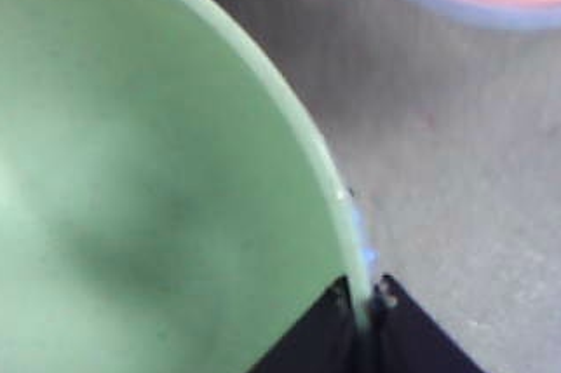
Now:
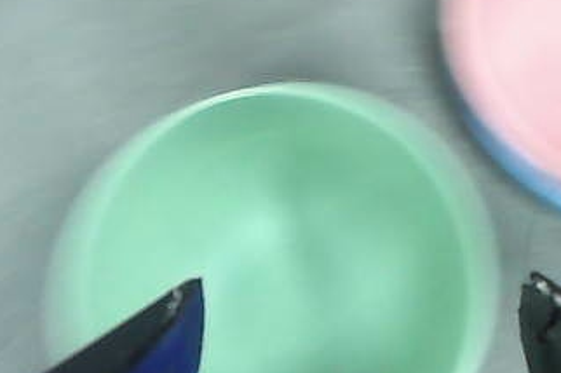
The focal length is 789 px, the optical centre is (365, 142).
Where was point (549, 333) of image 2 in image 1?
on the gripper
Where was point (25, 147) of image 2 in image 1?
out of view
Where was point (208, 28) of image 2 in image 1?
out of view
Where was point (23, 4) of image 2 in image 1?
out of view
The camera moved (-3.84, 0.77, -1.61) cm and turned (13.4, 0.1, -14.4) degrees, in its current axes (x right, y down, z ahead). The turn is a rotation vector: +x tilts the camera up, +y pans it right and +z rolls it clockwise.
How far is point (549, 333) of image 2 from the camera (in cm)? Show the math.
Same point in image 1: it moves with the camera, so can't triangulate
Estimated depth ≈ 9.7 cm
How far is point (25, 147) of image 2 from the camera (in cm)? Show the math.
Same point in image 1: out of view, so can't triangulate
Estimated depth ≈ 39.6 cm
